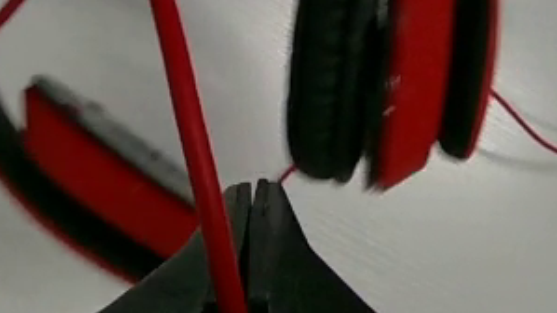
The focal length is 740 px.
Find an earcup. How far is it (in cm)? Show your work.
Pixel: (334, 51)
Opposite edges: (295, 32), (373, 42)
Size in pixels = sqrt((373 - 295)^2 + (42 - 32)^2) = 79 px
True size ≈ 2.1 cm
Depth = focal length * true size / size in pixels = 740 * 2.1 / 79 = 19.7 cm
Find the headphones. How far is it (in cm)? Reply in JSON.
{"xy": [395, 21], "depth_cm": 19.0}
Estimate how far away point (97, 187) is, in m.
0.20
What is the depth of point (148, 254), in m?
0.20
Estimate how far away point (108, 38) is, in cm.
42.5
